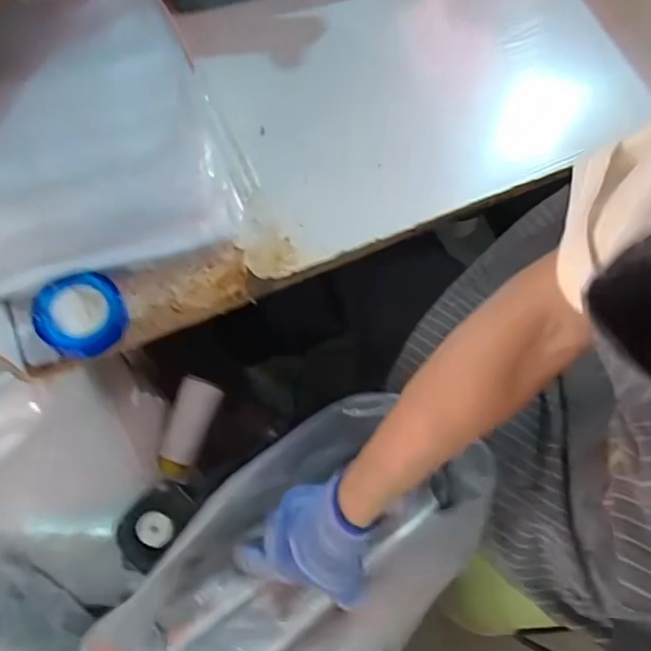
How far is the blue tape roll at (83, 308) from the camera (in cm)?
45.7
